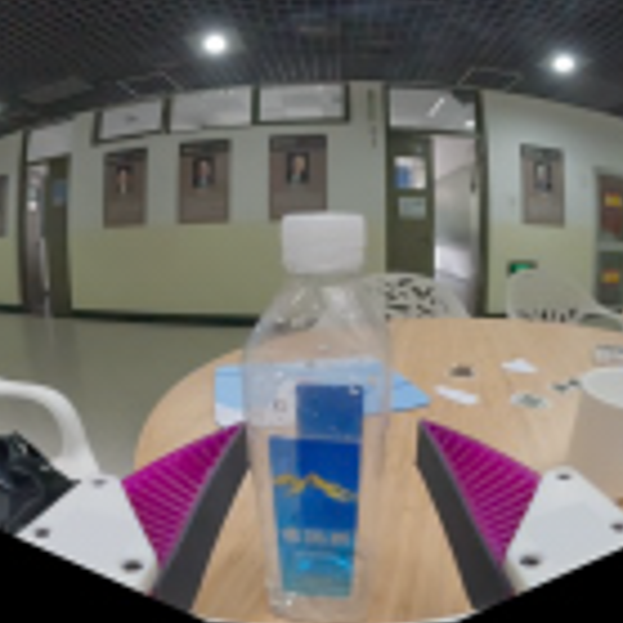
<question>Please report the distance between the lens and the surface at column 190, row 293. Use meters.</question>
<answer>Around 4.270m.</answer>
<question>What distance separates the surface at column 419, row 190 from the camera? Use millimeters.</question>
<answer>Around 3978mm.</answer>
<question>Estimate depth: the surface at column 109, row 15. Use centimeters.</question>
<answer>Around 182.3cm.</answer>
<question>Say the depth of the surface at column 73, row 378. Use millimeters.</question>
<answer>Around 2593mm.</answer>
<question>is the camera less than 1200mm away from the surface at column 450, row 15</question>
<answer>No.</answer>
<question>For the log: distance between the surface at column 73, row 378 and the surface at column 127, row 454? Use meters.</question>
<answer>Around 1.222m.</answer>
